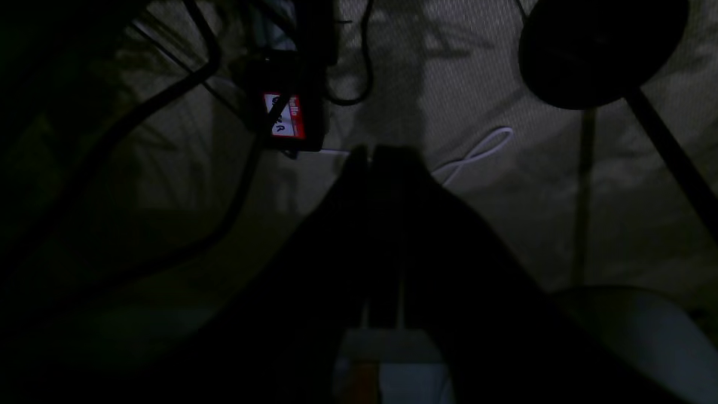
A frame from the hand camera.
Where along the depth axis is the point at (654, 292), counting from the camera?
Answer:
100.6 cm
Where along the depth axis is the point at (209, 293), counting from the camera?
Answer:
108.8 cm
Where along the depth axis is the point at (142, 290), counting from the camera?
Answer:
108.9 cm
